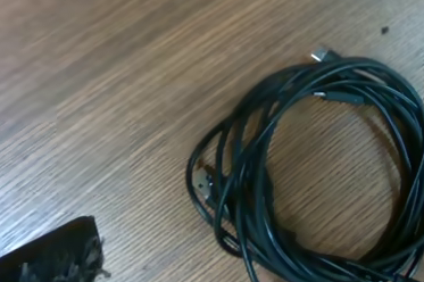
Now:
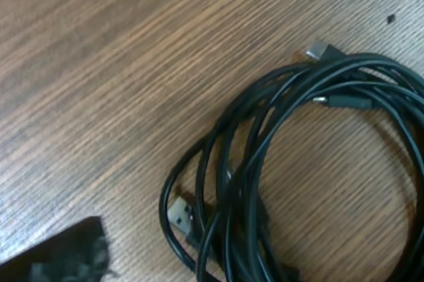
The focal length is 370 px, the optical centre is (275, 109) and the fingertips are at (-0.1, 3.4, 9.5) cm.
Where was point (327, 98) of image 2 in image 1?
[326, 93]
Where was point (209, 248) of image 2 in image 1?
[224, 210]
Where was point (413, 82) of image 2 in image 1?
[400, 84]
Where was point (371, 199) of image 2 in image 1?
[360, 181]
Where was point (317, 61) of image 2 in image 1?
[318, 63]
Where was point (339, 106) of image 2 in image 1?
[336, 100]
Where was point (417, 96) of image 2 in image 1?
[404, 96]
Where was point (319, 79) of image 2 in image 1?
[320, 76]
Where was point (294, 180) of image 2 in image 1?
[297, 160]
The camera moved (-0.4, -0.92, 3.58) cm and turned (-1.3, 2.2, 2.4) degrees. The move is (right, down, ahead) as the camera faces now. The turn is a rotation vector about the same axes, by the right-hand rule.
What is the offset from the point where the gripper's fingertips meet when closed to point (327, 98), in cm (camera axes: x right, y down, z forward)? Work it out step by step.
In image 1: (326, 93)
Lens distortion: small
Corrected for the turn = (326, 93) rotated by (1.3, -2.2, -2.4) degrees = (311, 83)
Shift in x = 311 − 327 = -16 px
Pixels from centre = 311 − 275 = 36 px
Depth = (focal length × move right − pixels from centre × move ahead) ÷ shift = (370 × (-0.4) − 36 × 3.58) ÷ (-16) = (-148 − 128.88) ÷ (-16) = -276.88 ÷ (-16) = 17.3 cm
Right of the camera = (x − centre x) × depth ÷ focal length = (327 − 275) × 17.3 ÷ 370 = 2.4 cm
Down from the camera = (y − centre y) × depth ÷ focal length = (98 − 109) × 17.3 ÷ 370 = -0.5 cm
Offset = (right, down, depth) − fingertips = (2.4, -0.5, 17.3) − (-0.1, 3.4, 9.5) = (2.5, -3.9, 7.8) cm
Between the fingers? no
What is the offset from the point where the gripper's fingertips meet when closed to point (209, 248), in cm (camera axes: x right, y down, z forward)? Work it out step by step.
In image 1: (224, 210)
Lens distortion: small
Corrected for the turn = (224, 210) rotated by (1.3, -2.2, -2.4) degrees = (214, 204)
Shift in y = 204 − 248 = -44 px
Pixels from centre = 204 − 109 = 95 px
Depth = (focal length × move down − pixels from centre × move ahead) ÷ shift = (370 × (-0.92) − 95 × 3.58) ÷ (-44) = (-340.4 − 340.1) ÷ (-44) = -680.5 ÷ (-44) = 15.5 cm
Right of the camera = (x − centre x) × depth ÷ focal length = (209 − 275) × 15.5 ÷ 370 = -2.8 cm
Down from the camera = (y − centre y) × depth ÷ focal length = (248 − 109) × 15.5 ÷ 370 = 5.8 cm
Offset = (right, down, depth) − fingertips = (-2.8, 5.8, 15.5) − (-0.1, 3.4, 9.5) = (-2.7, 2.4, 6.0) cm
Between the fingers? no
